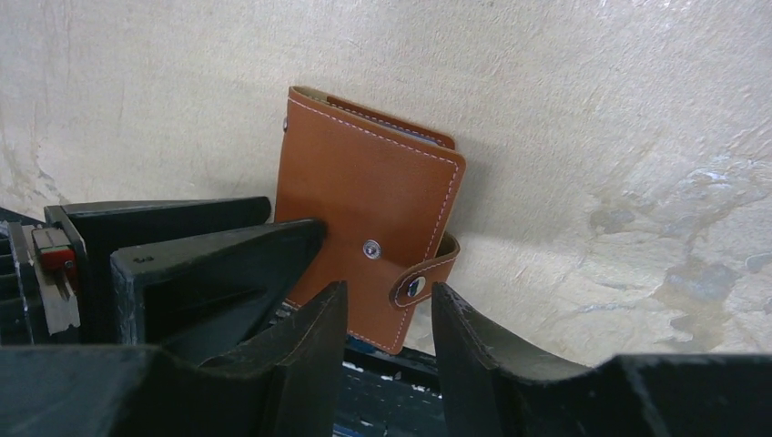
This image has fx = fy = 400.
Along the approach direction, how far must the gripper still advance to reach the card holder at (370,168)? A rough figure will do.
4 centimeters

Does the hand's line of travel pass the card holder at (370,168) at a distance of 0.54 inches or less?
no

